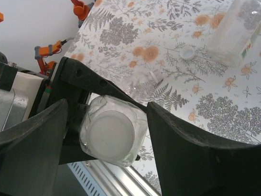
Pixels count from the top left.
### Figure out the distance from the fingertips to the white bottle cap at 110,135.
3.1 cm

